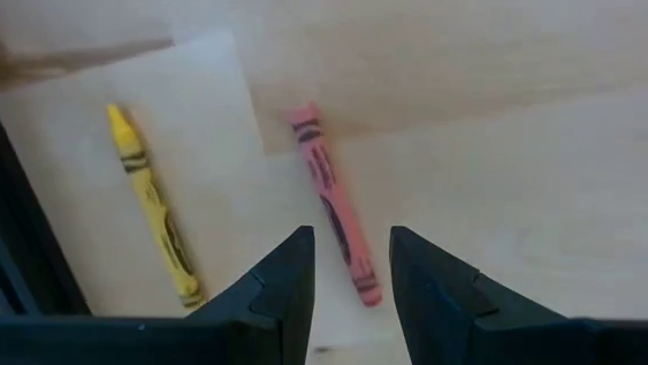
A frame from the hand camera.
**Question:** Next, the distance between the red crayon near x=332, y=200 and the yellow crayon near x=154, y=205. (in m)
**Answer:** Around 0.074 meters

**Question:** What's the distance from my viewpoint to the yellow crayon near x=154, y=205 (m)?
**Answer:** Around 0.153 meters

**Question:** is the camera less than 0.07 meters away from the red crayon near x=332, y=200
**Answer:** No

**Question:** What depth does the camera see the spot at x=5, y=28 at (m)?
**Answer:** Around 0.140 meters

